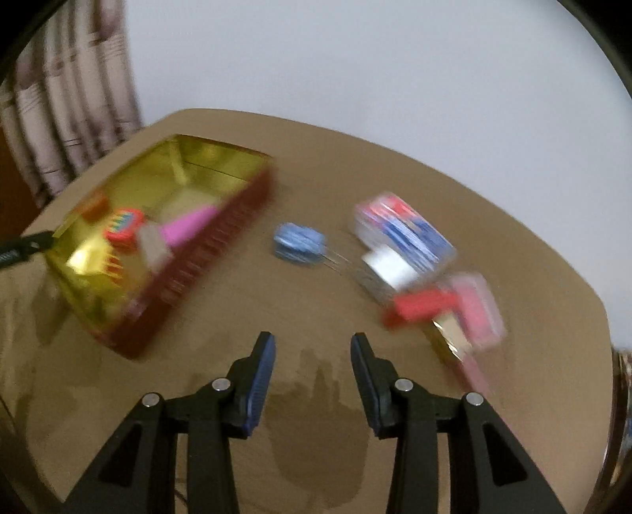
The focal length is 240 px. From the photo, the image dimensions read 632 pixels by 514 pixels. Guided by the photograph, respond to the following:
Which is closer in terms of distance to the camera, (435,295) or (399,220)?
(435,295)

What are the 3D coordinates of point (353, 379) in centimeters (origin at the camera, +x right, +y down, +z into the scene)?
(3.0, 8.5, 17.8)

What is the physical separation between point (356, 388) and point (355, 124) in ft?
1.359

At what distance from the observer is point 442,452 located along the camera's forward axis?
0.137 meters

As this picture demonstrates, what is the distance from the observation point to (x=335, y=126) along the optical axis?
1.291 feet

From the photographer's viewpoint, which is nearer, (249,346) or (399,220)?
(249,346)

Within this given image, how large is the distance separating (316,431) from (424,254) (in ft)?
0.576

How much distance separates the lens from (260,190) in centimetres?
23.6

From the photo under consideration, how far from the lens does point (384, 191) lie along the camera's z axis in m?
0.308

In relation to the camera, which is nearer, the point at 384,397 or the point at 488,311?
the point at 384,397

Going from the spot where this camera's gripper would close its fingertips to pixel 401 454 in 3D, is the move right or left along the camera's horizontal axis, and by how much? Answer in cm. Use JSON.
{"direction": "right", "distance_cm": 2.0}

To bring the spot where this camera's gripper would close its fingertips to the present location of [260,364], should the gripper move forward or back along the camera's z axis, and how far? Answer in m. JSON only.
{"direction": "back", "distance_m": 0.040}

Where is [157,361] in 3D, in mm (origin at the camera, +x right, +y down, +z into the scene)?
(-127, 71, 153)

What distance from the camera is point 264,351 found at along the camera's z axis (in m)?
0.097

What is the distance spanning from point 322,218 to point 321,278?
0.078 meters

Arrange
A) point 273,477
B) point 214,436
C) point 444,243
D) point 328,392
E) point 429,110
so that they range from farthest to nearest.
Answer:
point 429,110, point 444,243, point 328,392, point 273,477, point 214,436

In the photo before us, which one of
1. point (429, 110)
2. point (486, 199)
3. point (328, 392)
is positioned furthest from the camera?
point (486, 199)

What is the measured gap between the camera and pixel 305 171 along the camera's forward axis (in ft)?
1.035

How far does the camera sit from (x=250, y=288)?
0.212m

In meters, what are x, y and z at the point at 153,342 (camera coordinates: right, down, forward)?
(-0.135, 0.058, 0.161)

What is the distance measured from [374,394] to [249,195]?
0.205m

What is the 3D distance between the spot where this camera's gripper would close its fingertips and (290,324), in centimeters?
7.2

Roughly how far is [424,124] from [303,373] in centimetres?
40.3

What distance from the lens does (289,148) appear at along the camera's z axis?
0.341m

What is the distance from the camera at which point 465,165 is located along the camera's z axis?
33.1cm

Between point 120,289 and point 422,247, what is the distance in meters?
0.294

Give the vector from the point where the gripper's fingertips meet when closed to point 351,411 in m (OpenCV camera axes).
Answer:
(0.026, 0.071, 0.033)
